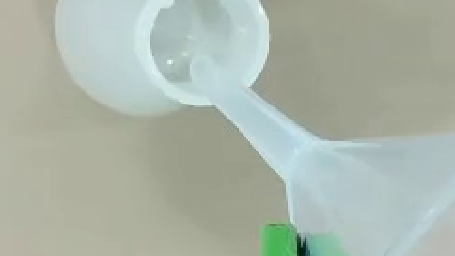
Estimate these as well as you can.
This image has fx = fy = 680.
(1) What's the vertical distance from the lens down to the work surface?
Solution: about 15.7 inches
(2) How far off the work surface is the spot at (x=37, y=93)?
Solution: about 0.0 inches
